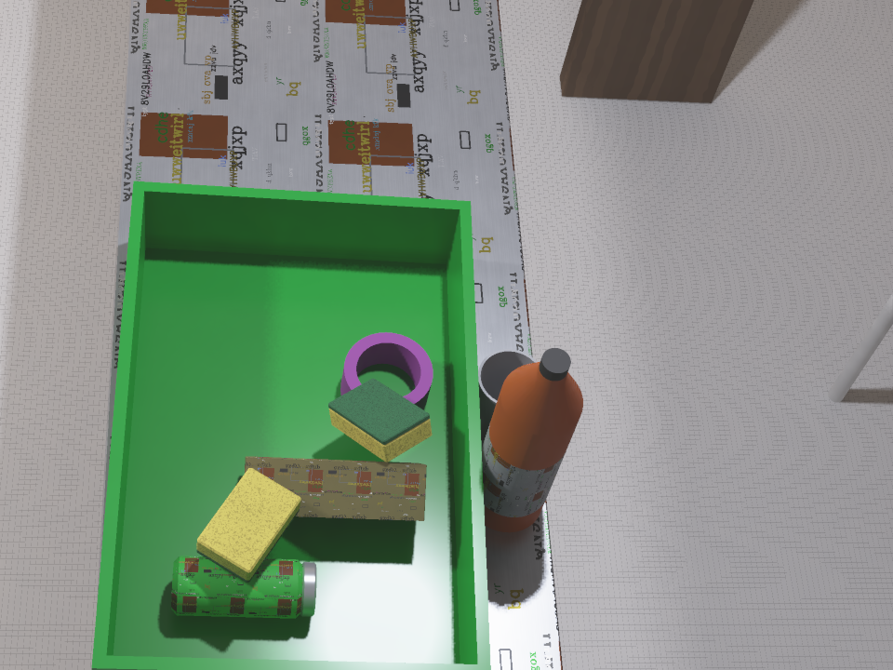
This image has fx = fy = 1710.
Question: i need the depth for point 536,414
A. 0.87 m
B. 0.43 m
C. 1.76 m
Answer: C.

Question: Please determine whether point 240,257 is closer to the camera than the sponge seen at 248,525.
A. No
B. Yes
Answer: A.

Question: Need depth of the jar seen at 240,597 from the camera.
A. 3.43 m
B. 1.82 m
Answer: B.

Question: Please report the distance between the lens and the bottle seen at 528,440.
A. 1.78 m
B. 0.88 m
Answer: A.

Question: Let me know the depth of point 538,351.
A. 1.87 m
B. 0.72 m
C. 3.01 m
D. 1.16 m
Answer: C.

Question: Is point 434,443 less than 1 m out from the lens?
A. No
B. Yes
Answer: A.

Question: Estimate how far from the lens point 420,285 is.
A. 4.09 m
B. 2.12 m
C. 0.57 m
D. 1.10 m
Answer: B.

